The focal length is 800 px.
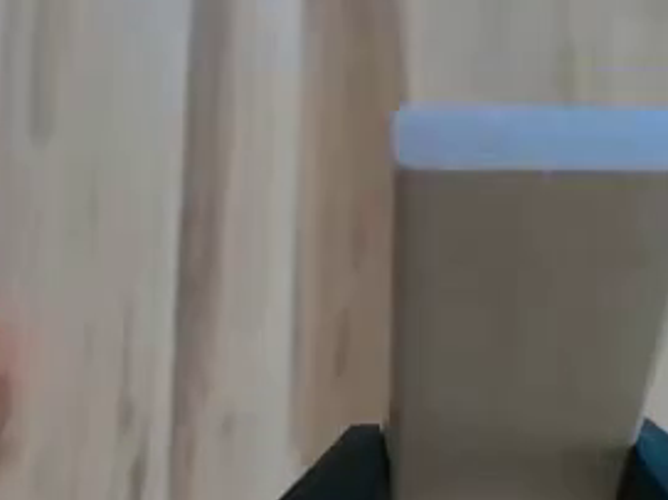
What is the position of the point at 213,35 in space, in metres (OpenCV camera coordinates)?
(-0.047, -0.085, 0.336)

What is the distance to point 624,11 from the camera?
0.348 m

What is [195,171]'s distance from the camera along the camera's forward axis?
0.323 m

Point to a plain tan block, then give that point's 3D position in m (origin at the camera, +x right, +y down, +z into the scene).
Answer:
(545, 318), at (0.022, 0.007, 0.079)

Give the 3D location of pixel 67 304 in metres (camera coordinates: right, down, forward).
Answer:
(-0.098, 0.021, 0.310)

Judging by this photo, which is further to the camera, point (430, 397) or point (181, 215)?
point (181, 215)

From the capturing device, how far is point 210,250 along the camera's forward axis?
1.039 feet

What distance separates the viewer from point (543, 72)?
0.340 metres

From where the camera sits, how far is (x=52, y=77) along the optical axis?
12.92 inches

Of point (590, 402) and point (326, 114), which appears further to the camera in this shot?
point (326, 114)

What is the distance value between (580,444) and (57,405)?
0.827ft

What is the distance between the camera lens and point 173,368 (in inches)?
12.06

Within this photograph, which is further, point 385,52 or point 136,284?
point 385,52

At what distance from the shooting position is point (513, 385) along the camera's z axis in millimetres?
84

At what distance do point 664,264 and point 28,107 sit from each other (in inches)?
11.64

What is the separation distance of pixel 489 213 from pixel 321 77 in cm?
26.9

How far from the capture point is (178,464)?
0.299 metres
